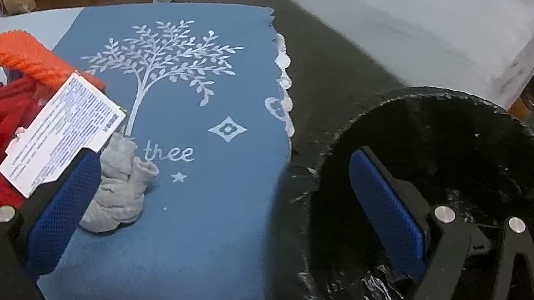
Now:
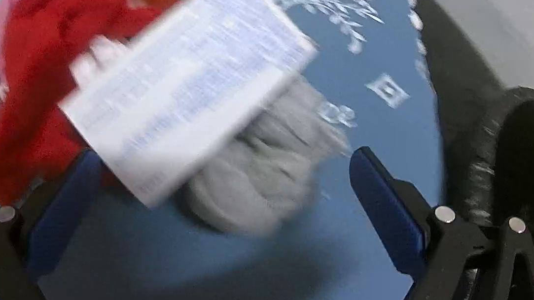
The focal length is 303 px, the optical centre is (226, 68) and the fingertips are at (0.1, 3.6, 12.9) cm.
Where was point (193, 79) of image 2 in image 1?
[58, 144]
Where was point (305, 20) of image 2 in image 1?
[168, 89]
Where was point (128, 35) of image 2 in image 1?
[28, 124]
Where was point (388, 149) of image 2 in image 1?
[215, 171]
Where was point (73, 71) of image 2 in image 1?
[5, 148]
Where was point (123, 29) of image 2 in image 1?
[28, 121]
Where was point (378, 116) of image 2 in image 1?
[214, 149]
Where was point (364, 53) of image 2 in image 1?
[211, 105]
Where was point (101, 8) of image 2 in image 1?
[16, 110]
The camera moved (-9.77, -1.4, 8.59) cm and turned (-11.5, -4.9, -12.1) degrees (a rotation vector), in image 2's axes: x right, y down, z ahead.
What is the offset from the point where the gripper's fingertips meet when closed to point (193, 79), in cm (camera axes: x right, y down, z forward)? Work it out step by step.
In image 1: (58, 144)
Lens distortion: too large to triangulate
Depth: about 12.0 cm
Right of the camera = (x - centre x) * depth / focal length = (193 - 226) * 12.0 / 303 = -1.3 cm
Down from the camera = (y - centre y) * depth / focal length = (79 - 68) * 12.0 / 303 = 0.4 cm
From the fingertips = (right, down, depth) - fingertips = (-1.3, 0.4, 12.0) - (0.1, 3.6, 12.9) = (-1.4, -3.2, -0.9) cm
Between the fingers? no
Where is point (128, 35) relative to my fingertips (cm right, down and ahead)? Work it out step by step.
In image 1: (28, 124)
Lens distortion: too large to triangulate
Depth: about 15.4 cm
Right of the camera: about -5.2 cm
Down from the camera: about -1.7 cm
From the fingertips = (right, down, depth) - fingertips = (-5.2, -1.7, 15.4) - (0.1, 3.6, 12.9) = (-5.3, -5.3, 2.5) cm
Between the fingers? no
